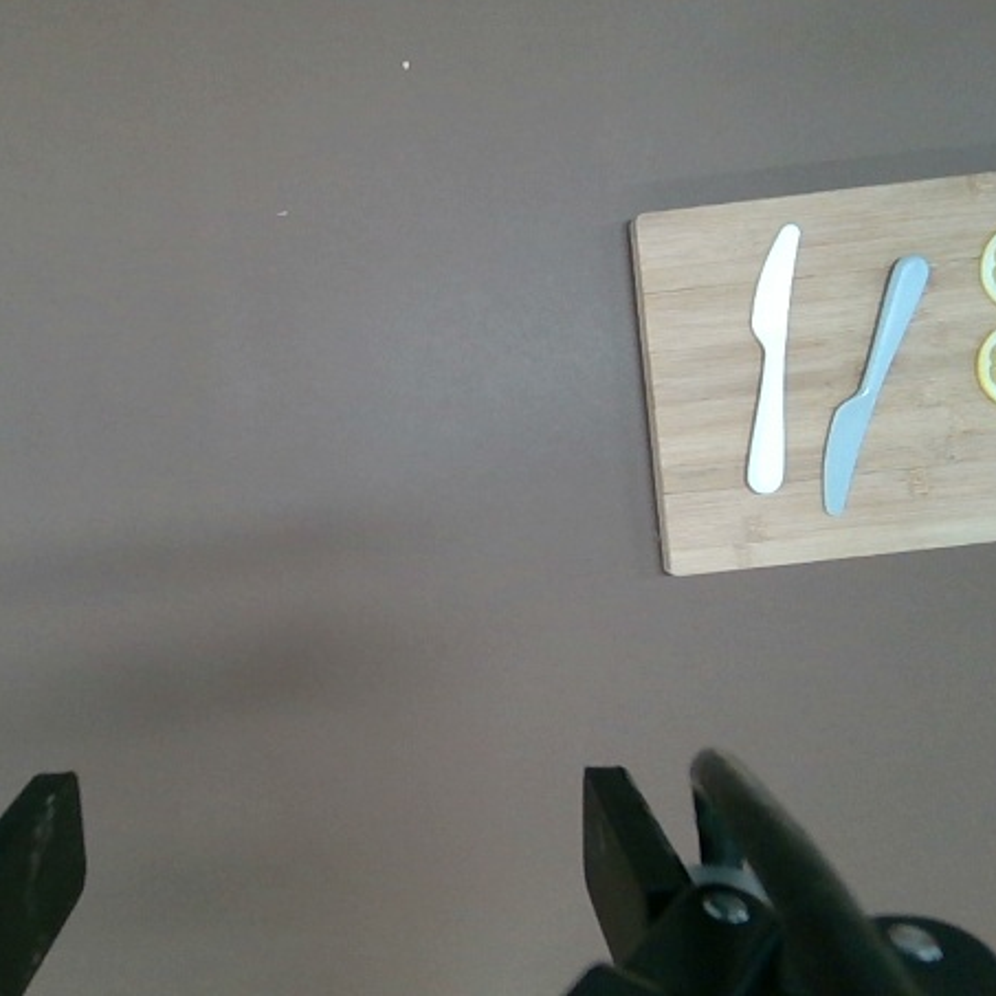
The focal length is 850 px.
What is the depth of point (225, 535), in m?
0.579
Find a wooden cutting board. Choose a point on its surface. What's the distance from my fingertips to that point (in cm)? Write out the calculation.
Where the fingertips would meet: at (331, 781), depth ~ 16.4 cm
Wooden cutting board: at (957, 469), depth ~ 55.2 cm
Ahead = object depth - fingertip depth = 55.2 - 16.4 = 38.8 cm
Right of the fingertips ~ 38.4 cm
Down from the fingertips ~ -6.1 cm
Distance = sqrt(ahead**2 + right**2 + down**2) = sqrt(38.8**2 + 38.4**2 + (-6.1)**2) = 54.9 cm
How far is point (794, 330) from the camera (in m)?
0.550
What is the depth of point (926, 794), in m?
0.575
